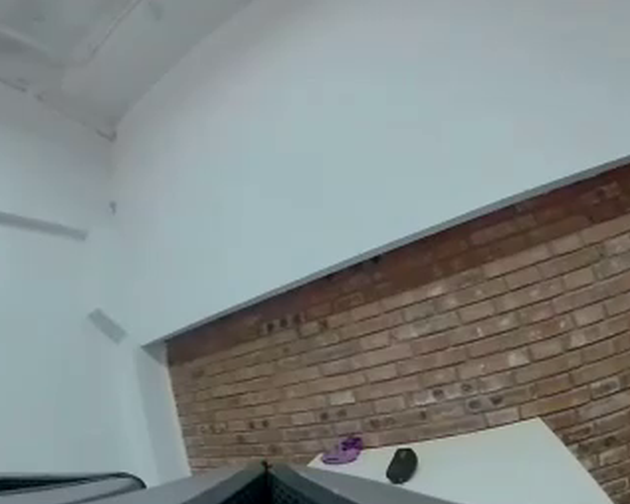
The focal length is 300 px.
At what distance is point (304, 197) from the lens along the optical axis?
1142 millimetres

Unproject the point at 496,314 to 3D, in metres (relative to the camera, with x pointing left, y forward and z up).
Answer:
(-0.606, 0.925, -0.183)

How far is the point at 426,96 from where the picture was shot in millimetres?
1031

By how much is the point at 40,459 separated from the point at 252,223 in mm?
1416

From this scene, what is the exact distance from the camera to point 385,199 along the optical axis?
1015 mm

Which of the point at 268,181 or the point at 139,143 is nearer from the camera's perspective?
the point at 268,181

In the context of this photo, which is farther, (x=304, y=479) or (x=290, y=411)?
(x=290, y=411)

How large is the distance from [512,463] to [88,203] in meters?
2.30

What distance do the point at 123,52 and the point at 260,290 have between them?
1.78 m

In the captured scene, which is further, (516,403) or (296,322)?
(296,322)

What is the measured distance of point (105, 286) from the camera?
4.743 feet

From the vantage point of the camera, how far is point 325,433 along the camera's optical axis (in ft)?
3.42

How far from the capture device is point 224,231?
4.160ft

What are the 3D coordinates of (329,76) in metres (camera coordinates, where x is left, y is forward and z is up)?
(-0.076, 1.216, 0.732)

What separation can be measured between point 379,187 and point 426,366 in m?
0.63

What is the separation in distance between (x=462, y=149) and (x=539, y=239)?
38.5 cm

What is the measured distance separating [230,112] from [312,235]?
2.654ft

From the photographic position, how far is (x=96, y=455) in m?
0.98

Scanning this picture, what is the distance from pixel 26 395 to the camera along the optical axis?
0.84 m

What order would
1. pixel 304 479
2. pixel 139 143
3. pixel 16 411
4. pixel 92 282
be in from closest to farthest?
pixel 304 479
pixel 16 411
pixel 92 282
pixel 139 143

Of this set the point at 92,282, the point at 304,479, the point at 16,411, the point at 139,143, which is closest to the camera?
the point at 304,479

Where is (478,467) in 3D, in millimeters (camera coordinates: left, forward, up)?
(-451, 617, -529)

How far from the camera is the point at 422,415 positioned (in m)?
0.93
